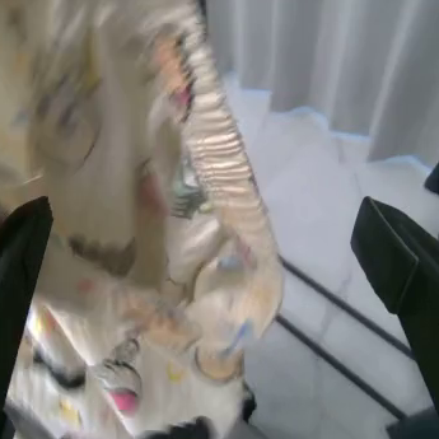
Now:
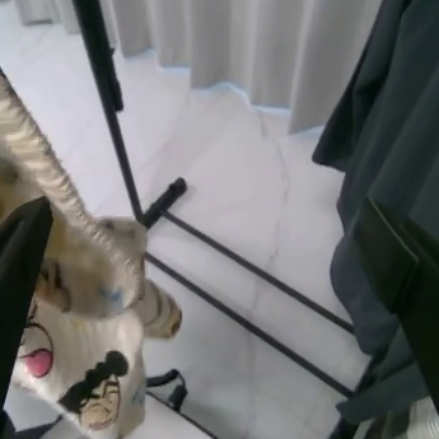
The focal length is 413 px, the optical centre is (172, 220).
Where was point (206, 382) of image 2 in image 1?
[275, 402]
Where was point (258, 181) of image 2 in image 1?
[334, 206]
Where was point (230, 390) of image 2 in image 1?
[295, 412]
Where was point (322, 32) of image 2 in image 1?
[413, 62]
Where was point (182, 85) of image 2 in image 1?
[261, 108]
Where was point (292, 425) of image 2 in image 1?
out of view
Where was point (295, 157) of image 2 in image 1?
[373, 185]
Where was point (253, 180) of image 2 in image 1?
[329, 204]
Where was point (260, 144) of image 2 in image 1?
[337, 170]
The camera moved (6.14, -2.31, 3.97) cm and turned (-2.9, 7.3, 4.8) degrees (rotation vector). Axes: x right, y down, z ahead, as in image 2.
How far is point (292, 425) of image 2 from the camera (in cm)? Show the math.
Match in image 1: out of view, so can't triangulate
Depth by eye ≈ 92.9 cm
